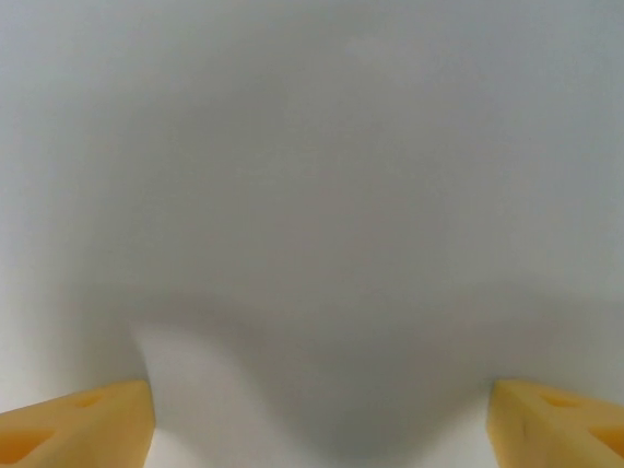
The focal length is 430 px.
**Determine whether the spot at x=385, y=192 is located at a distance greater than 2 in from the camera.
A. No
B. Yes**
B.

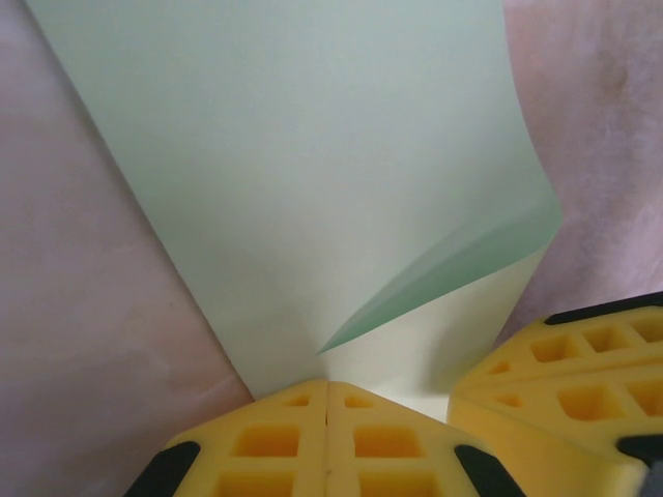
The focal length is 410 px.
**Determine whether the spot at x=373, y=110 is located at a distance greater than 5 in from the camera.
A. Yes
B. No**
B.

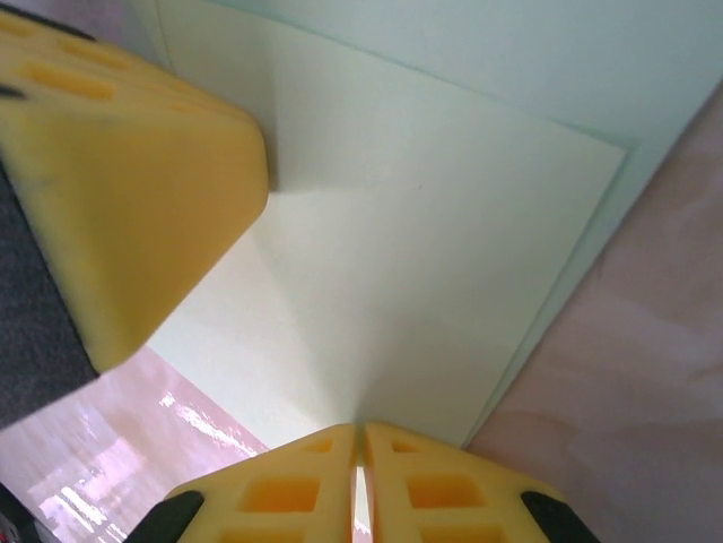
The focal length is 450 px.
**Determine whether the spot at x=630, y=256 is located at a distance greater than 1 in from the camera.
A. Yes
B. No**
A.

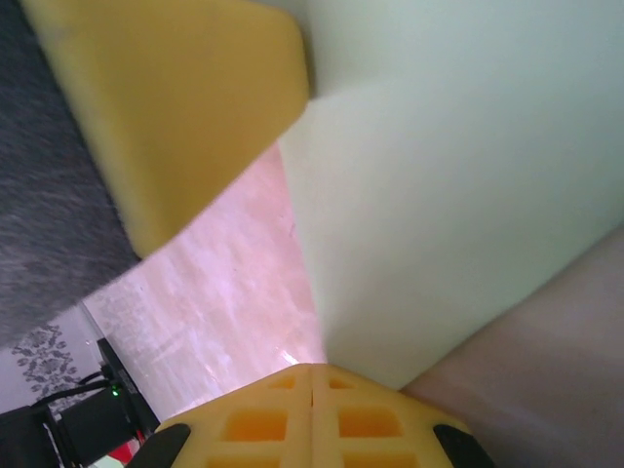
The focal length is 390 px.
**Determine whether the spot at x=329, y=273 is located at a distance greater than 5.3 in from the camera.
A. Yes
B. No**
B.

